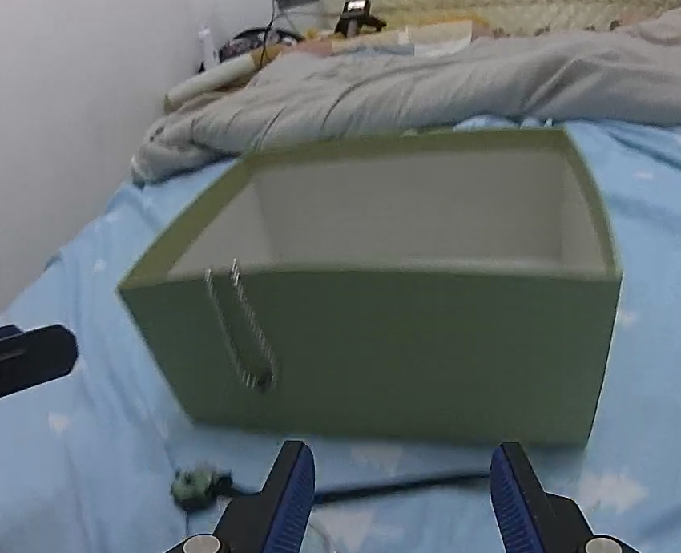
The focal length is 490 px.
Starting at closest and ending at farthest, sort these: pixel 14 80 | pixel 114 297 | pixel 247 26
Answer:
pixel 114 297 → pixel 14 80 → pixel 247 26

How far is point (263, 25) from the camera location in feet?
5.842

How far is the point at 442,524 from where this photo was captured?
201 millimetres

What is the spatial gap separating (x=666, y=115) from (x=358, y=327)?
1.976 feet

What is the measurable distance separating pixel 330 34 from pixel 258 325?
156.0 cm

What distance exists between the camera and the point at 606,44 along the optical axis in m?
0.619

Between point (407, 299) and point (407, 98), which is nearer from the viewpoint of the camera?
point (407, 299)

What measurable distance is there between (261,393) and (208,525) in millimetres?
77

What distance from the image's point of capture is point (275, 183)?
0.378 meters

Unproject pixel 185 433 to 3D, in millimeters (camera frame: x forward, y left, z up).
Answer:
(286, 99, -95)

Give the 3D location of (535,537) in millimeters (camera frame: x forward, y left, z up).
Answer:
(76, -35, -48)

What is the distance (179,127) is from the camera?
0.763 meters

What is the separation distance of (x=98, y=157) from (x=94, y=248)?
31.39 inches

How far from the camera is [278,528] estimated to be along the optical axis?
80 mm

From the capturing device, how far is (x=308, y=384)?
0.241 m

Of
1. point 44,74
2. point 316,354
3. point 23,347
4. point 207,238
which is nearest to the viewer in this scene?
point 23,347

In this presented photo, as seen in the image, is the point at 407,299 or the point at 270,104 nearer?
the point at 407,299

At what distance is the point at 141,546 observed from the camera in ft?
0.719

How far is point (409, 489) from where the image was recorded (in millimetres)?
222

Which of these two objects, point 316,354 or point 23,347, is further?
point 316,354

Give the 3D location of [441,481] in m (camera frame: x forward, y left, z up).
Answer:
(0.222, -0.048, -0.099)

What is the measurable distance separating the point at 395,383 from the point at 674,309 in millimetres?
210

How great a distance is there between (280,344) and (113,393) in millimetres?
184
